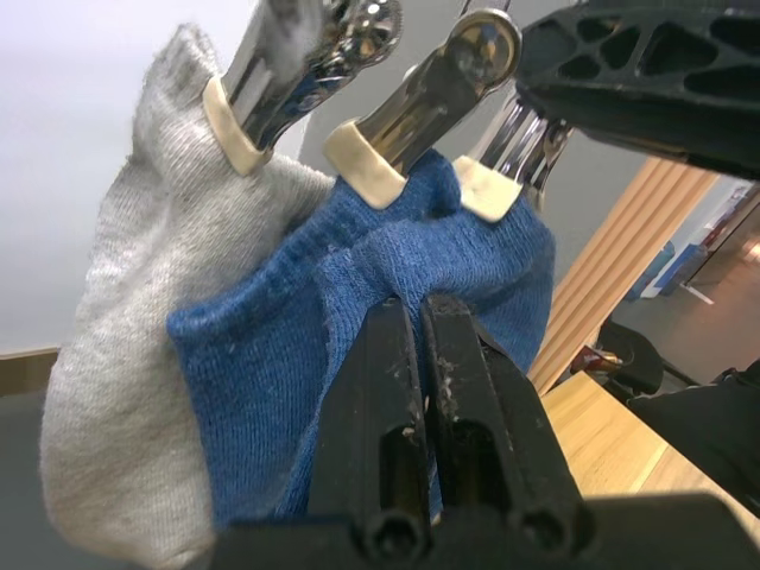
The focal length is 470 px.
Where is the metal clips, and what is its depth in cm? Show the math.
Pixel: (416, 107)
Endpoints: (379, 152), (509, 23)
Size in the image = sqrt((509 - 379)^2 + (152 - 23)^2) = 183 px
True size ≈ 3.9 cm
Depth = focal length * true size / size in the image = 470 * 3.9 / 183 = 10.0 cm
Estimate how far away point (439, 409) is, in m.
0.067
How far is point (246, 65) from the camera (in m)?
0.104
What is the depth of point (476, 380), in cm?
7.0
